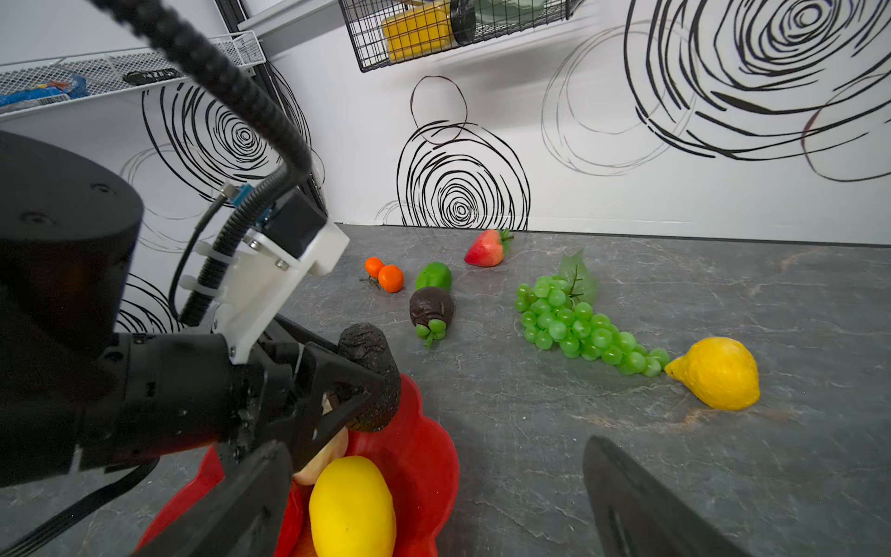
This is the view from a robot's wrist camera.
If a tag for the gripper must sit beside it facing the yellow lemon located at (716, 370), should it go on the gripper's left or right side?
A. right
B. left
A
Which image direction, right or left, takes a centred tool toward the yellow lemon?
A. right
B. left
A
